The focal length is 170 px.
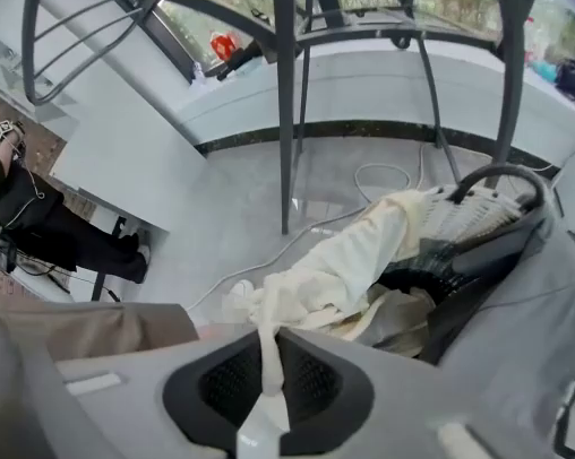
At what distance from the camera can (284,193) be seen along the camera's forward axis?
1.402 feet

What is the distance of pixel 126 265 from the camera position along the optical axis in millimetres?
888

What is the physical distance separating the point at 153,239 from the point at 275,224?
3.347 ft

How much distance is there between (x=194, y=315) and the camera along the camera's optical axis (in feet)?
2.304

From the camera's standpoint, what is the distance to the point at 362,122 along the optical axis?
2.206ft

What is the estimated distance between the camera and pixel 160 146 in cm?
82.9

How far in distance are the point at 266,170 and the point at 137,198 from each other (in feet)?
2.516

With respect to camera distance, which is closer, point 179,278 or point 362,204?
point 362,204

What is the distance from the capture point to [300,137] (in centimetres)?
73.1

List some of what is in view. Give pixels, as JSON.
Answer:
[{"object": "cream garment", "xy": [358, 256]}]

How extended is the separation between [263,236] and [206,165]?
0.777 m

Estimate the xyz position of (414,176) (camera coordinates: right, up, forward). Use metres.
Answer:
(0.497, 0.212, 0.585)

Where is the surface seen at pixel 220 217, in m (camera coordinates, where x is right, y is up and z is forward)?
(-0.354, 0.066, 0.864)

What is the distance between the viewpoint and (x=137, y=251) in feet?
3.338

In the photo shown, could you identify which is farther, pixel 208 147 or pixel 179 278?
pixel 208 147

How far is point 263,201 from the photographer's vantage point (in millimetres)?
795

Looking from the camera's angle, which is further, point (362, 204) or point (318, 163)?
point (318, 163)

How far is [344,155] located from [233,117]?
2.025 ft
